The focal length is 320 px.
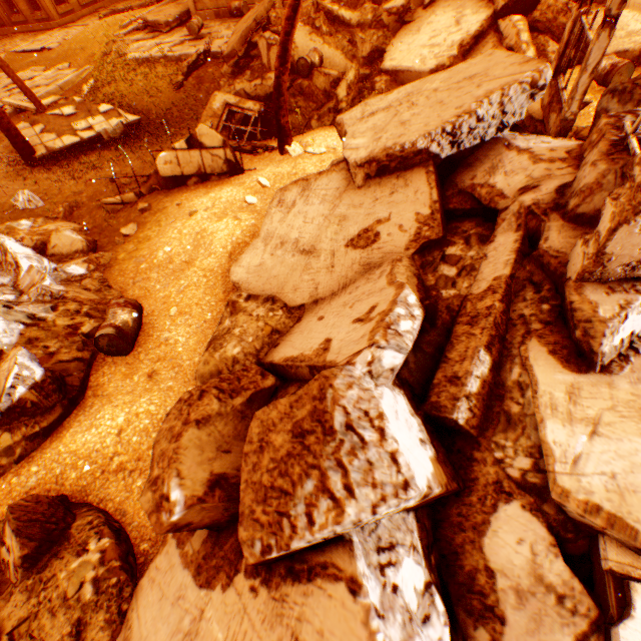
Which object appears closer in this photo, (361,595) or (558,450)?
(361,595)

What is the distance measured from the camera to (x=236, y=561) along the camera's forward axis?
2607mm

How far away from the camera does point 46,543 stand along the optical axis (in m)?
3.27

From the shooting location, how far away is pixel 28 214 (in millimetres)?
8625

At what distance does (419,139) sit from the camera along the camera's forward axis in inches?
175

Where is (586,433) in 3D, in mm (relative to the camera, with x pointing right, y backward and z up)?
(2123, -2559, -900)

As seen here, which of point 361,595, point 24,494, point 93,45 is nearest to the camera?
point 361,595

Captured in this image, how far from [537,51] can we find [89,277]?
12441mm

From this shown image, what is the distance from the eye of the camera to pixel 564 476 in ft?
7.98

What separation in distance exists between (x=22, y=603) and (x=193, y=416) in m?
2.36

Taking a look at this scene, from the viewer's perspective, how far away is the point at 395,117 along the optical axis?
511 centimetres

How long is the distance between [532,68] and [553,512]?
5.14 m

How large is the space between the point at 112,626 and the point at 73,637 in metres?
0.35

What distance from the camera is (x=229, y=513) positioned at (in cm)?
276

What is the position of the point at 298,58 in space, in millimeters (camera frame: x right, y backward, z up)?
(-661, -9844, 8044)

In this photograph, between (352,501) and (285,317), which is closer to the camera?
(352,501)

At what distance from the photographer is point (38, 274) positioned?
6.02 m

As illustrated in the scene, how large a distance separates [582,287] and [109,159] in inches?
515

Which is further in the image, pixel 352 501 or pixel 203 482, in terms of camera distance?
pixel 203 482

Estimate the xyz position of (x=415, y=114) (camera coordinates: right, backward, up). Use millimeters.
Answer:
(1436, -4863, 3123)

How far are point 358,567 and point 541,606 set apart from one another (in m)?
1.45

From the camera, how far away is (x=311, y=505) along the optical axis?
6.90 feet

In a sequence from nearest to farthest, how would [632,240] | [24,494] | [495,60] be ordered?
[632,240] → [24,494] → [495,60]
